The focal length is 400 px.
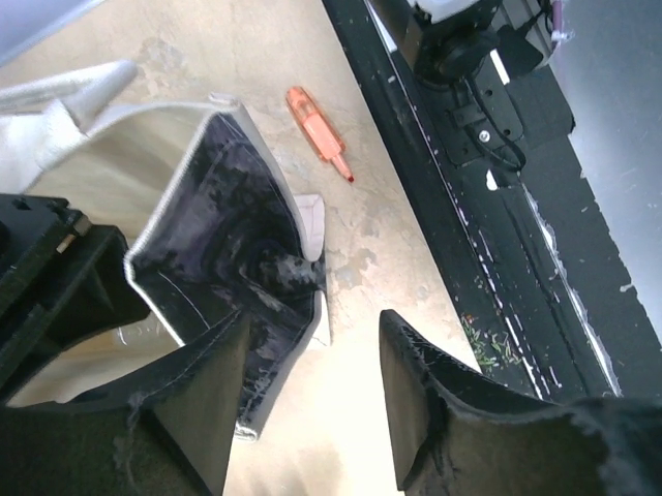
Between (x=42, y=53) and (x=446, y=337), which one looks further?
(x=42, y=53)

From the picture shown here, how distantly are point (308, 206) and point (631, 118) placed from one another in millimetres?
303

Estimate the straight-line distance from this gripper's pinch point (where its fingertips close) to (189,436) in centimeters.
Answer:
6.8

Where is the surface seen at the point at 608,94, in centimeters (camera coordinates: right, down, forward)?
(24.3, -14.0, 35.4)

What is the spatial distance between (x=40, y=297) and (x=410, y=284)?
11.92 inches

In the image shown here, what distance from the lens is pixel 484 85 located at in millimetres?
371

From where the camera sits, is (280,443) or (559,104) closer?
(559,104)

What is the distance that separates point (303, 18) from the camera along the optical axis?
0.416m

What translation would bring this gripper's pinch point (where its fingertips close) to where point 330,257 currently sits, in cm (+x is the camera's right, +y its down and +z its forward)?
(0.2, -1.8, 26.6)

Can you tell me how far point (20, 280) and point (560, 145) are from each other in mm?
402

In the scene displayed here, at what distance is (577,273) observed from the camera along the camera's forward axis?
362 mm

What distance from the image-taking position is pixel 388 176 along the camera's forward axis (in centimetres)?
40.2

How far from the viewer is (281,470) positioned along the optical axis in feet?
1.408

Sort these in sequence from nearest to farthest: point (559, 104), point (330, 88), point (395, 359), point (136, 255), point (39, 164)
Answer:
point (395, 359), point (136, 255), point (39, 164), point (559, 104), point (330, 88)

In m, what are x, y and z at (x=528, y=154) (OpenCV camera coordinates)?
(0.176, -0.089, 0.367)

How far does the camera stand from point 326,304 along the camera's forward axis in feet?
1.334

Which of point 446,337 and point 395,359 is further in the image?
point 446,337

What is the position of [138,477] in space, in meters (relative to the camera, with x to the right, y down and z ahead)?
(-0.032, 0.036, 0.064)

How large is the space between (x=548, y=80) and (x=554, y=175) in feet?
0.285

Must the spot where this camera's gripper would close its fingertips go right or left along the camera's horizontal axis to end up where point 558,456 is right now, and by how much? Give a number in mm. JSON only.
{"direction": "right", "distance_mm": 31}

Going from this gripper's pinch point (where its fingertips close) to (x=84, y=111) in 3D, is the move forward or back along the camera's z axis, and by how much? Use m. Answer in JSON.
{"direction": "forward", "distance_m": 0.048}

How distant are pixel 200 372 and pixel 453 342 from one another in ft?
1.108

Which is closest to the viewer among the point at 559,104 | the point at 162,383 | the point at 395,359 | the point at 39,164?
the point at 162,383

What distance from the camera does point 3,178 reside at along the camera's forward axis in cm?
21.4

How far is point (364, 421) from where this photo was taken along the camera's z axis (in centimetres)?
41.0

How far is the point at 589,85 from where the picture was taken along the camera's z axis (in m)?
0.357

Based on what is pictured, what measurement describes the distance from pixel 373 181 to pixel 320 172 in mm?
57
